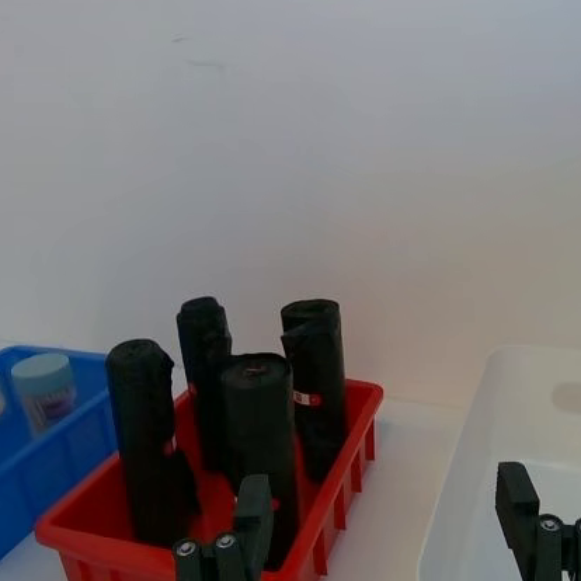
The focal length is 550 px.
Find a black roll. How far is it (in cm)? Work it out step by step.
Pixel: (159, 482)
Endpoints: (119, 449), (173, 439)
Size in the image = sqrt((173 - 119)**2 + (449 - 439)**2) = 55 px
Actual size ~ 3.6 cm
Depth = focal length * actual size / size in the image = 550 * 3.6 / 55 = 36.0 cm
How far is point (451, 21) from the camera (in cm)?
46.9
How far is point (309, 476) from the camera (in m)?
0.483
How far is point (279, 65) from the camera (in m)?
0.525
